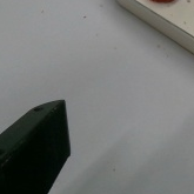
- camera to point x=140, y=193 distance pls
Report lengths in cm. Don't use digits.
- twelve centimetres
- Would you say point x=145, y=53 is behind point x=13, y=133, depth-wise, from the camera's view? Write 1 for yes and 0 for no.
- 1
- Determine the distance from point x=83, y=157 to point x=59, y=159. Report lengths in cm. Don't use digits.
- four centimetres
